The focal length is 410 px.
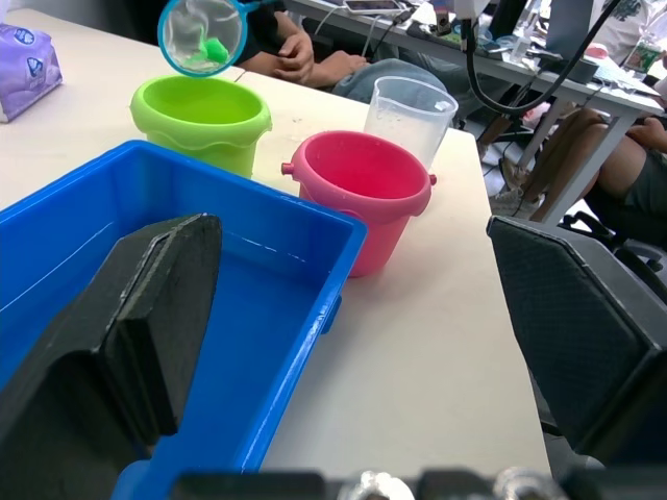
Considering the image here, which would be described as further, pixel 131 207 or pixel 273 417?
pixel 131 207

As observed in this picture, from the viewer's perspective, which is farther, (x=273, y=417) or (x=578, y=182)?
(x=578, y=182)

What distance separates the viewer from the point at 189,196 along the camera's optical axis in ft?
1.031

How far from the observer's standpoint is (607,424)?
0.207 feet

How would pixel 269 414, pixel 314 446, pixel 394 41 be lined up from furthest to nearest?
pixel 394 41
pixel 314 446
pixel 269 414

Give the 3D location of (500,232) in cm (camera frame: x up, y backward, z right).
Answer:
(0.3, -9.6, 4.0)

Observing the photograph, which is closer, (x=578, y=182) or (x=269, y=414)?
(x=269, y=414)

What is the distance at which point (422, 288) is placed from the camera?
0.368 metres

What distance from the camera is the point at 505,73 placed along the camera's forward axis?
1.008m

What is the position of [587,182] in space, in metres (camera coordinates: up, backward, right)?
(0.187, -1.166, 0.743)

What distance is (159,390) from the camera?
6.4cm

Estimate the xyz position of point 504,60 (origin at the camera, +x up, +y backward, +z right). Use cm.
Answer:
(46.3, -100.4, 43.3)

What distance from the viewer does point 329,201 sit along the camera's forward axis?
0.956 ft

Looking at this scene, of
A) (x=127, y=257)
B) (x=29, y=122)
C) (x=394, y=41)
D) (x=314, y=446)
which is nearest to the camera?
(x=127, y=257)

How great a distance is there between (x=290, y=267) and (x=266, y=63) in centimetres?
68.4

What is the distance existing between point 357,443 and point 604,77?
1.181 meters

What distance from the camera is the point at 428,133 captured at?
41.0cm

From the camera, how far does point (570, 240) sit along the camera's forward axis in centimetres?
7.3

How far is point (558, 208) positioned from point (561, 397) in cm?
136.9

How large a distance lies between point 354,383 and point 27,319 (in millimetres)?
212

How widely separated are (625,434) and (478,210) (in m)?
0.461

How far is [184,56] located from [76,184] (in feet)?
0.605

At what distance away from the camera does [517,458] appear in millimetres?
257
